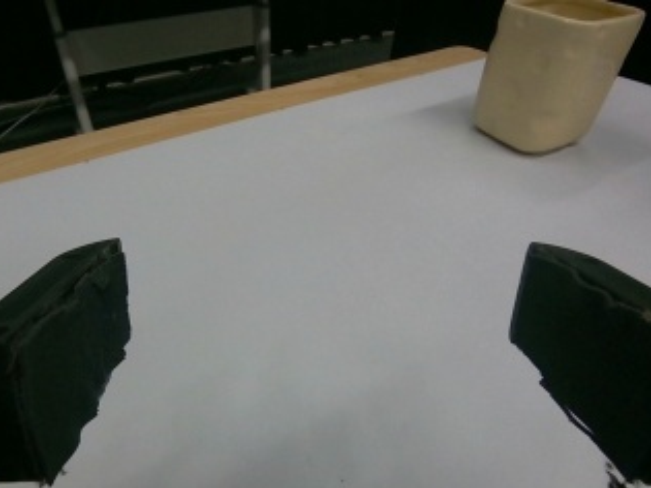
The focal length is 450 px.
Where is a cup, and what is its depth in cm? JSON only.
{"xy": [563, 40], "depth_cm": 33.2}
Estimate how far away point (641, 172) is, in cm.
37.6
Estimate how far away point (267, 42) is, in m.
1.78
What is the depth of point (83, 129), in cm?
163.1
